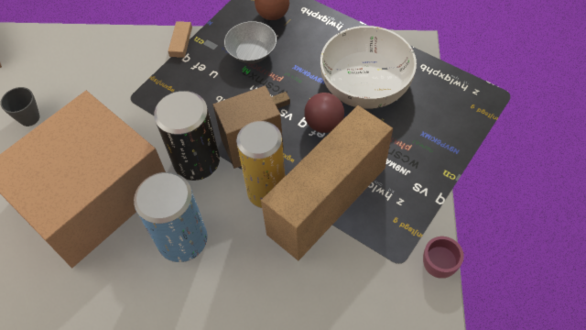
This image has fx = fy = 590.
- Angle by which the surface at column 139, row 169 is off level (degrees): 89 degrees
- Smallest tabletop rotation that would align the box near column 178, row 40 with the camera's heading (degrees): 9 degrees
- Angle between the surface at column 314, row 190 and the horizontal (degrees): 0 degrees
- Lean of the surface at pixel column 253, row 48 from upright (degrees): 90 degrees
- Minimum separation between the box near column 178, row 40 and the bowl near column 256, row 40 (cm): 6.7 cm
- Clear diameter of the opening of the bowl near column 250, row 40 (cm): 7.9 cm
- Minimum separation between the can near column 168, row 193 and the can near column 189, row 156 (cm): 5.3 cm
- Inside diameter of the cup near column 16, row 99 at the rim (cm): 4.3 cm
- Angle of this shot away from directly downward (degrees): 32 degrees
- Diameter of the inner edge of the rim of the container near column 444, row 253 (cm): 3.9 cm
